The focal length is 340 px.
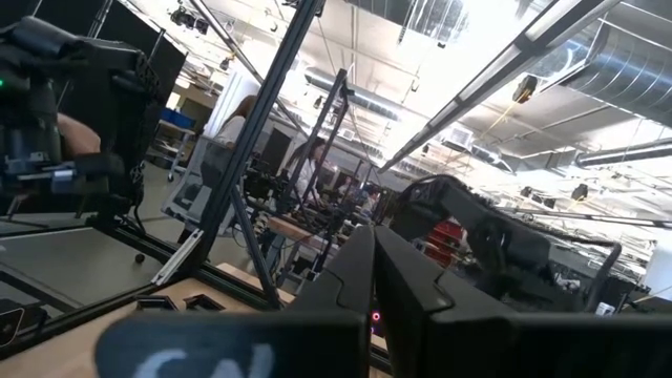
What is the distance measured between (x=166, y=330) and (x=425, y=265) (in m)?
0.056

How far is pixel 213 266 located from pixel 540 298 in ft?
2.237

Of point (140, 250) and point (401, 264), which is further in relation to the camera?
point (140, 250)

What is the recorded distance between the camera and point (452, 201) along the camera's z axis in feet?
1.638

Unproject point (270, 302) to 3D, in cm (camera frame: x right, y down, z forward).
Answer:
(-14.2, 25.3, 74.1)

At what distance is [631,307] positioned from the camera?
279.4 centimetres

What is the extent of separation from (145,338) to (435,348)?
0.144ft

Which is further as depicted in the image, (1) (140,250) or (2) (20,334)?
(1) (140,250)

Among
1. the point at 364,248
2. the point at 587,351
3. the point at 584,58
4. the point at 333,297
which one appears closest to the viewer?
the point at 587,351

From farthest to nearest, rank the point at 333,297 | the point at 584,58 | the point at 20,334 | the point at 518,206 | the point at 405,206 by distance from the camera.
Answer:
the point at 518,206 → the point at 584,58 → the point at 405,206 → the point at 20,334 → the point at 333,297

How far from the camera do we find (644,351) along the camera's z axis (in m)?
0.034

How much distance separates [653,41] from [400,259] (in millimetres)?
2700

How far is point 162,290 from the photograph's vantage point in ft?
2.129

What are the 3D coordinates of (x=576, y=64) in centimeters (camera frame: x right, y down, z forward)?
(147.9, -75.0, 206.4)

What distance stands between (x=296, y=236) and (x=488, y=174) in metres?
3.563

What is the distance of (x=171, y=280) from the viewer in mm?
706

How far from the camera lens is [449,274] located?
0.237ft

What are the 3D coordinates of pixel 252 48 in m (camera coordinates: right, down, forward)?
(-1.083, -1.805, 4.430)

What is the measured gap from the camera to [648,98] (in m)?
2.052

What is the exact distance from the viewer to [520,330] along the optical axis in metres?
0.035

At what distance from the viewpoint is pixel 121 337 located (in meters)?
0.035

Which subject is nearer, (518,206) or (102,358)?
(102,358)

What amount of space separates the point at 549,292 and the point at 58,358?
55.2 centimetres
